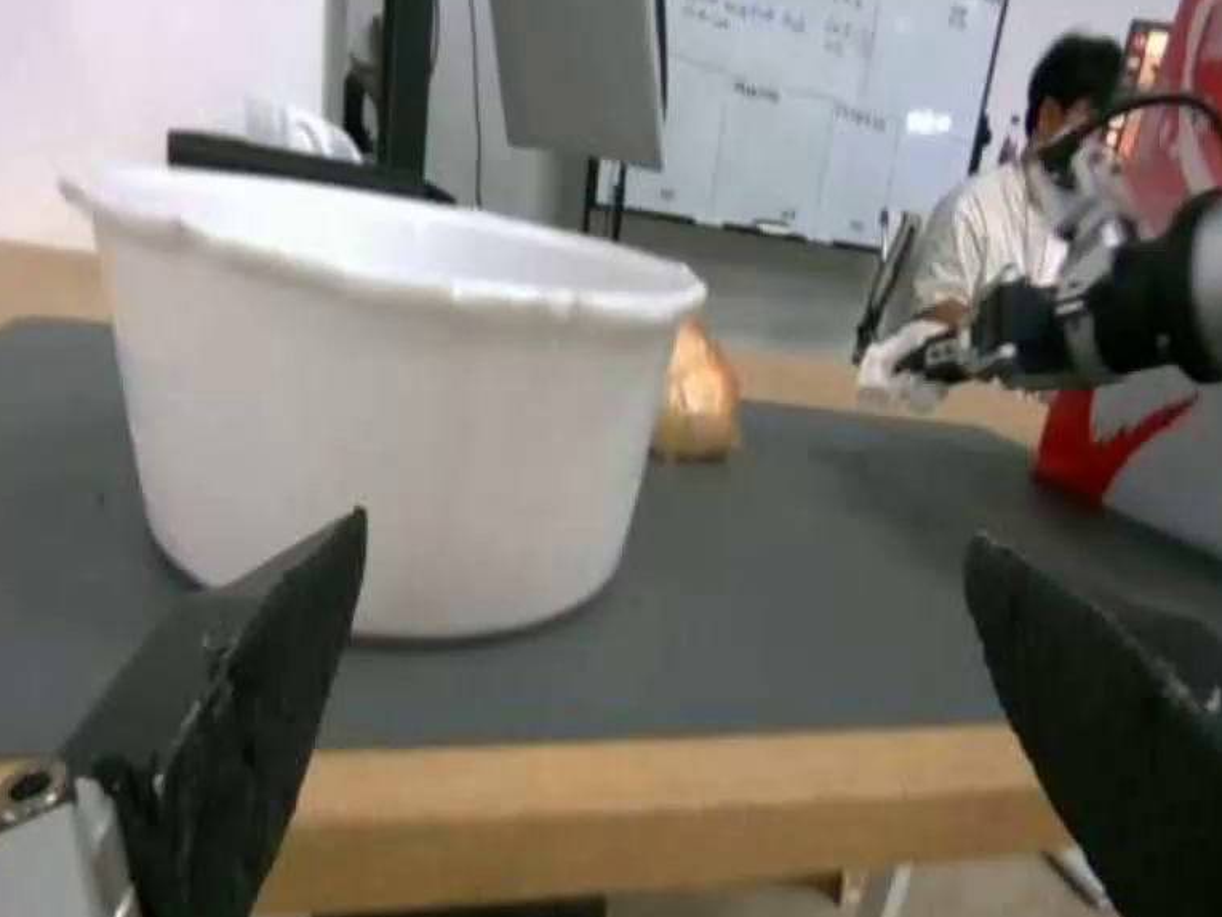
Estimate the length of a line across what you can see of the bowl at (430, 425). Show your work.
Actual size ≈ 18.0 cm
Opposite edges: (120, 370), (645, 464)
Size in pixels = √((645 - 120)² + (464 - 370)²) = 533 px
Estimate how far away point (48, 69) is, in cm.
67.1
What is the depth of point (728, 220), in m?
2.946
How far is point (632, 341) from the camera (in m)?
0.259
